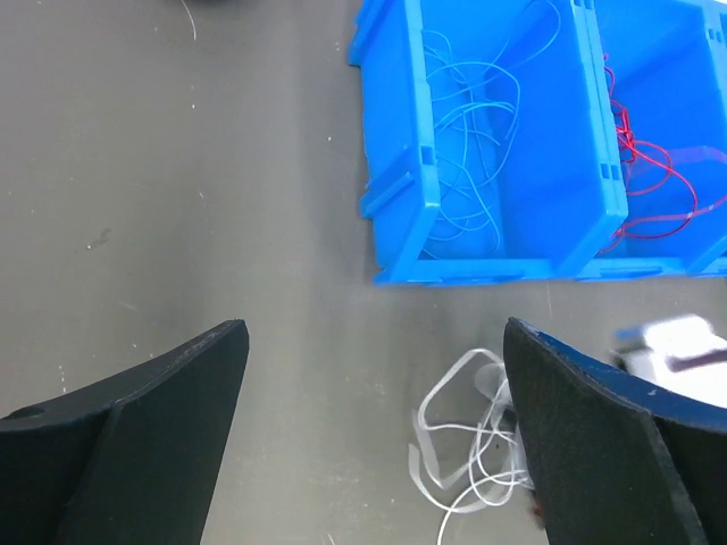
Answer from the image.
Q1. When you look at this picture and think about how far things are from the camera, which would you say is nearer, the surface at (38, 244) or the surface at (583, 478)?
A1. surface at (583, 478)

Q2. Distance of the surface at (397, 374) from the lens, in inches? Digits only.
A2. 13.8

Q3. Measure how far the surface at (583, 478) and the surface at (358, 91) are from each other. Report lengths in inches. Digits only.
A3. 13.9

Q4. which is deeper the surface at (534, 276) or the surface at (101, 196)
A4. surface at (534, 276)

Q5. How far into the scene is the surface at (503, 444), counting from the camera, in inches? Digits only.
A5. 14.7

Q6. For this image, determine the depth of the surface at (358, 91). Report lengths in inches. Digits only.
A6. 14.9

